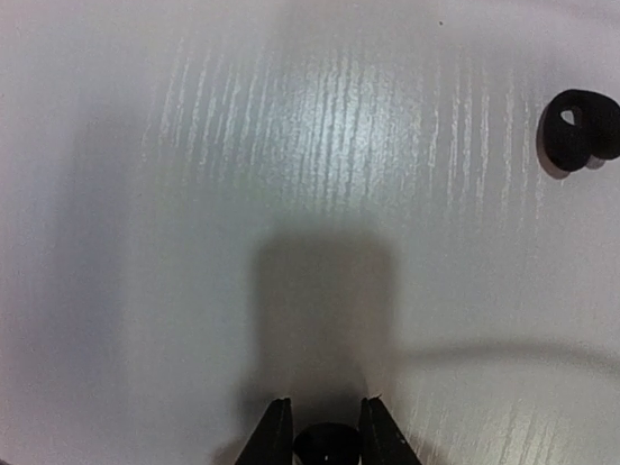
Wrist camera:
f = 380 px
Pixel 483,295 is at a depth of 9 centimeters.
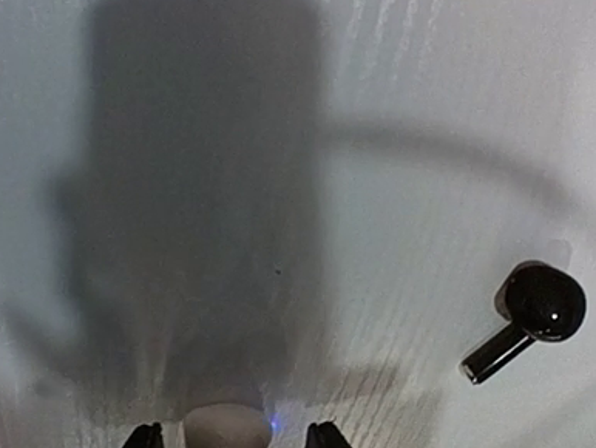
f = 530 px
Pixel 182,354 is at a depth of 10 centimeters.
